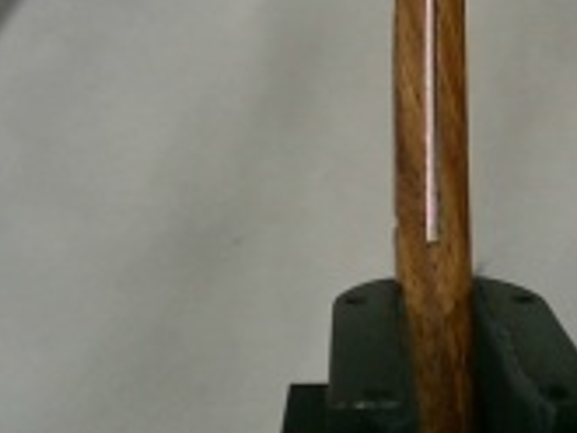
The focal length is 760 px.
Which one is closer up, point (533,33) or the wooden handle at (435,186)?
That's the wooden handle at (435,186).
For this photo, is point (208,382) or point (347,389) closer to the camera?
That would be point (347,389).
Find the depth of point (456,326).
That's 8.8 centimeters.
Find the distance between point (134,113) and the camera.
Roughly 17.9 centimeters.
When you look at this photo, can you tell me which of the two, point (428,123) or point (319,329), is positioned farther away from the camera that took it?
Point (319,329), it's more distant.
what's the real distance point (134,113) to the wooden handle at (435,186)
Estimated: 10.7 centimeters.
